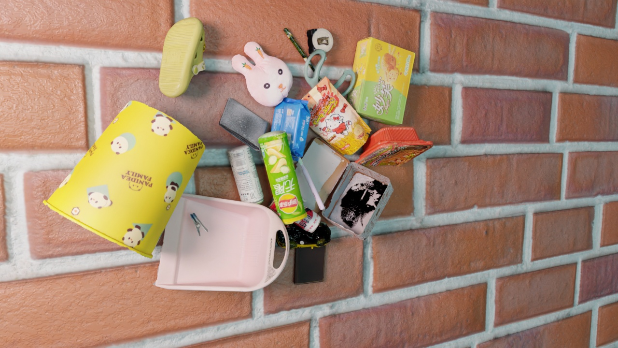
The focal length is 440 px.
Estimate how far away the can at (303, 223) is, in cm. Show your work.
Edges: (273, 201), (317, 228)
Actual span ≈ 13.2 cm
Span in the image = √((317 - 273)² + (228 - 201)²) = 52 px
Depth = focal length · actual span / span in the image = 440 · 13.2 / 52 = 111.7 cm
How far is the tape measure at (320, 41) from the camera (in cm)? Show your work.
Edges: (307, 41), (333, 41)
Actual span ≈ 6.9 cm
Span in the image = 333 - 307 = 26 px
Depth = focal length · actual span / span in the image = 440 · 6.9 / 26 = 116.8 cm
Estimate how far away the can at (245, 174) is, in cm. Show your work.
Edges: (237, 146), (253, 203)
Actual span ≈ 14.4 cm
Span in the image = √((253 - 237)² + (203 - 146)²) = 59 px
Depth = focal length · actual span / span in the image = 440 · 14.4 / 59 = 107.4 cm
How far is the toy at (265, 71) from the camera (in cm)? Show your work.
Edges: (235, 55), (281, 101)
Actual span ≈ 16.2 cm
Span in the image = √((281 - 235)² + (101 - 55)²) = 65 px
Depth = focal length · actual span / span in the image = 440 · 16.2 / 65 = 109.7 cm
